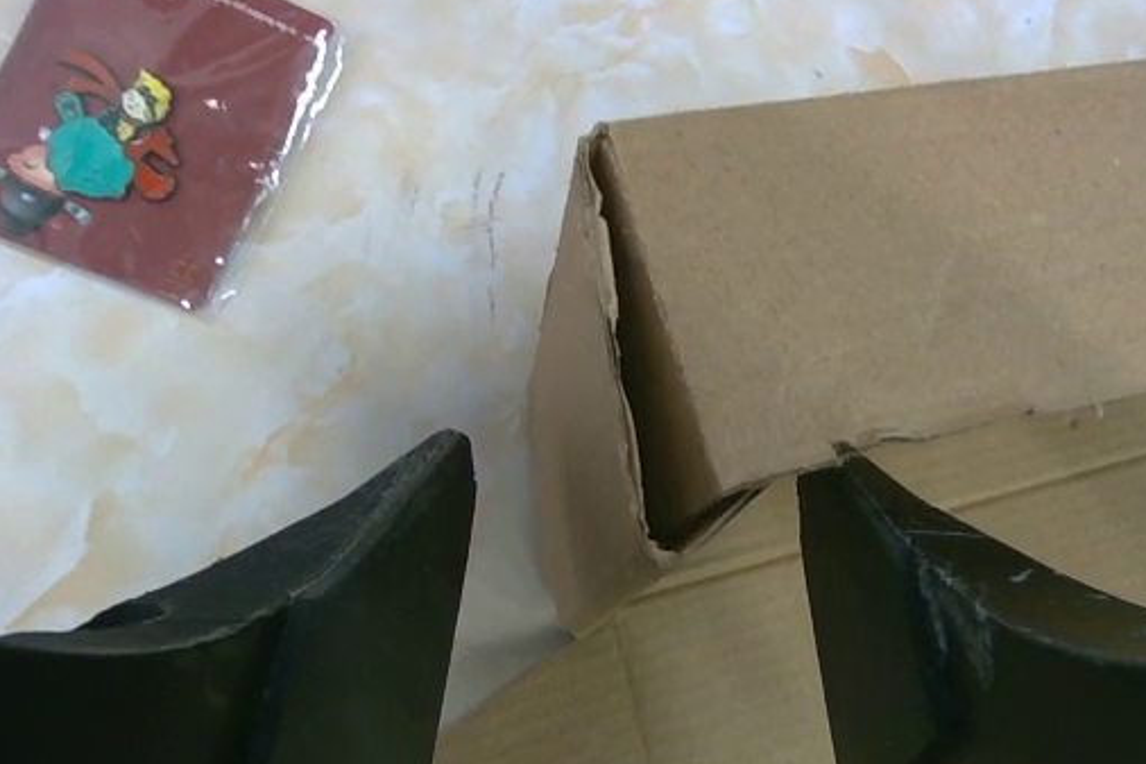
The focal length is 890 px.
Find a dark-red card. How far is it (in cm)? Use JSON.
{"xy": [148, 103], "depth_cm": 18.2}
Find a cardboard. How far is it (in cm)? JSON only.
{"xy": [798, 279], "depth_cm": 10.3}
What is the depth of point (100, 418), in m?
0.17
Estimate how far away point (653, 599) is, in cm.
18.1
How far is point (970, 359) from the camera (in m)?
0.10
